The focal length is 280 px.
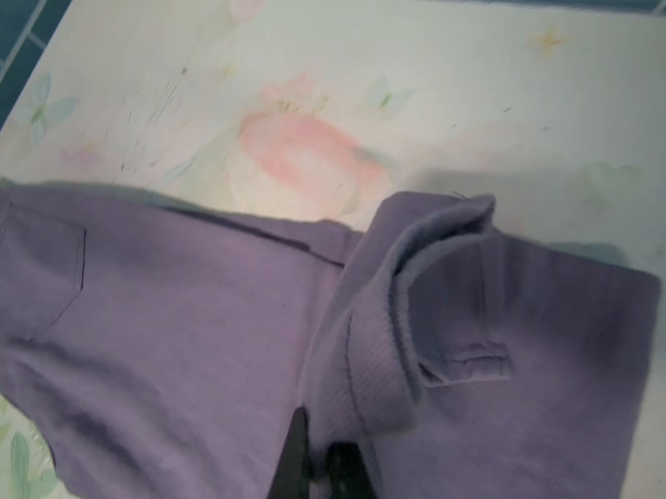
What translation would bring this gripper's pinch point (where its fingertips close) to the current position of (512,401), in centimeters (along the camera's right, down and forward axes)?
(13.3, 4.8, 11.4)

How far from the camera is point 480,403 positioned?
0.685ft

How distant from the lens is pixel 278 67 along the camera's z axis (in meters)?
0.323

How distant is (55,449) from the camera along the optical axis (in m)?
0.235

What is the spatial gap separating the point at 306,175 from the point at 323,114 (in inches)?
2.64

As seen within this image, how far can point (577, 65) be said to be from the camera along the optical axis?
0.271m

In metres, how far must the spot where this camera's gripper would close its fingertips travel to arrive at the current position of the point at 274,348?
0.151

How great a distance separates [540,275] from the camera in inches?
8.86

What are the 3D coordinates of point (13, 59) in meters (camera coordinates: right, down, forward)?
(-0.470, -0.260, 0.385)

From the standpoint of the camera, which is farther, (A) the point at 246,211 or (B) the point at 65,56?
(B) the point at 65,56

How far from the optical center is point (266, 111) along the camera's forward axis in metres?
0.311

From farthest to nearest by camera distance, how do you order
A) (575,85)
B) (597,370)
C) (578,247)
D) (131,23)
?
(131,23), (575,85), (578,247), (597,370)

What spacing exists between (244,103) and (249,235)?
0.153m

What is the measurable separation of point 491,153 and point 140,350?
0.366m

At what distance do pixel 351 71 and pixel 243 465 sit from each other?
36.4 centimetres

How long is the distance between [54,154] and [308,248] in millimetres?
382

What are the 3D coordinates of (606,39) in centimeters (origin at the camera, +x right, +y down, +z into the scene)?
(24.2, -17.5, 27.3)

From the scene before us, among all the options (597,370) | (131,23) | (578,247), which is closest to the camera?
(597,370)

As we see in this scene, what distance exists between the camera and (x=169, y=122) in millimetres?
330

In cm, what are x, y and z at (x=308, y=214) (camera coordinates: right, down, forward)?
(-2.4, -3.1, 27.2)

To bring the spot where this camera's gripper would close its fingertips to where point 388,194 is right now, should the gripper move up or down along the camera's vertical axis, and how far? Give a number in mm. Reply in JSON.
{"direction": "up", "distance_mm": 100}

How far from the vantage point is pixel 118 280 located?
0.899 ft

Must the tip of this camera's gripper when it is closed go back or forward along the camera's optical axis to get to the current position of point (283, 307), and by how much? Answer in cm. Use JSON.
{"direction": "forward", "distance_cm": 15.1}

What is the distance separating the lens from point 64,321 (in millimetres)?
271

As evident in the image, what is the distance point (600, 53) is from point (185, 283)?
42.7 cm

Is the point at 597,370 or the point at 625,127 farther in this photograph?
the point at 625,127

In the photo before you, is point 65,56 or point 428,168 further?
point 65,56
